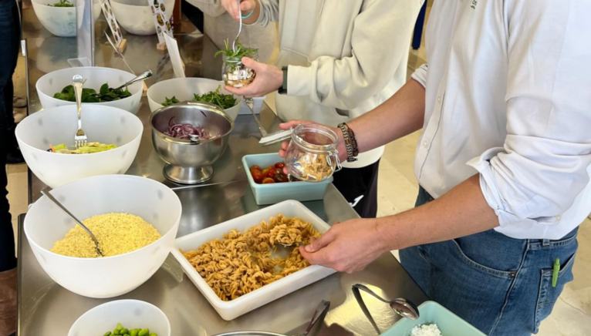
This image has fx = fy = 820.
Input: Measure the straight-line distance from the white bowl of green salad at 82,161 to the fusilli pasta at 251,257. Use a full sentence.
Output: Taking depth into account, the white bowl of green salad at 82,161 and the fusilli pasta at 251,257 are 41 centimeters apart.
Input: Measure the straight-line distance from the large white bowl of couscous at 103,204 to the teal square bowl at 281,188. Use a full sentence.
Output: Taking depth into account, the large white bowl of couscous at 103,204 and the teal square bowl at 281,188 are 39 centimeters apart.
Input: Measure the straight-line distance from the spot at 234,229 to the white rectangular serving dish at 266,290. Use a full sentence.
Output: Taking depth into account, the spot at 234,229 and the white rectangular serving dish at 266,290 are 22 centimeters apart.
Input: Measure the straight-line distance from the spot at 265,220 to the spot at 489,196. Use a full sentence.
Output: Taking depth into account, the spot at 265,220 and the spot at 489,196 are 51 centimeters apart.
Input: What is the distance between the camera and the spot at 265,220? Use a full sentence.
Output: The z-distance from the camera to the spot at 265,220 is 173 centimeters.
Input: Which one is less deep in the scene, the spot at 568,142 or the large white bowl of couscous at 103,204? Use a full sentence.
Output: Comparing the spot at 568,142 with the large white bowl of couscous at 103,204, the nearer to the camera is the spot at 568,142.
